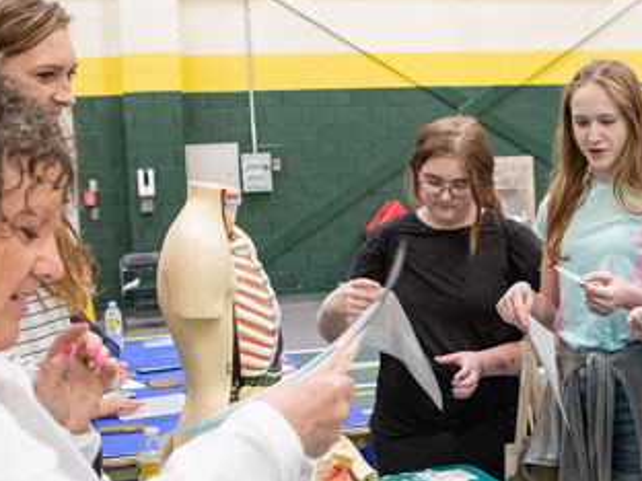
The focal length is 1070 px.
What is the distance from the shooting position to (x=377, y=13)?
31.7 ft

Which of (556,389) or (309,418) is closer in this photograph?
(309,418)

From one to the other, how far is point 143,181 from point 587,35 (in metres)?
4.31

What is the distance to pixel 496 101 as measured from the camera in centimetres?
998

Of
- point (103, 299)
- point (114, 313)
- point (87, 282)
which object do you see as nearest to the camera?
point (87, 282)

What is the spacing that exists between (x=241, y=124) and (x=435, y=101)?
1.77m

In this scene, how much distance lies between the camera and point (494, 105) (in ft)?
32.8

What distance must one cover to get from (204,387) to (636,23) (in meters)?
8.95

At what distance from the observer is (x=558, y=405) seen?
99.6 inches

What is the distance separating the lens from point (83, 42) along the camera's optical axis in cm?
920

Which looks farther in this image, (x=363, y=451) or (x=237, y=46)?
(x=237, y=46)

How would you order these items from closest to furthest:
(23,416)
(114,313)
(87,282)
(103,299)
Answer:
(23,416), (87,282), (114,313), (103,299)

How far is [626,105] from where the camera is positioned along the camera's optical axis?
104 inches

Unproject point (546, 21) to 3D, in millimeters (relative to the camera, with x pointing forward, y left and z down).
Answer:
(9993, -2114, -2063)

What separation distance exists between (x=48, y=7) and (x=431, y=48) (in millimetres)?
8007

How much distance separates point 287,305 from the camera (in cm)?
977

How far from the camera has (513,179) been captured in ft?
33.1

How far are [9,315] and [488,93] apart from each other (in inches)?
358

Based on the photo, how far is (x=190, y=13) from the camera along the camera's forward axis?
30.8 feet

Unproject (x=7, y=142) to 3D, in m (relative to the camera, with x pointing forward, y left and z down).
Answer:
(1.04, 0.28, -0.09)

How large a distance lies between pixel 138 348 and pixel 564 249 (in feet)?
10.8

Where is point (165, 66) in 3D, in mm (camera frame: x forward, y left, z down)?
(9123, 1240, -1412)
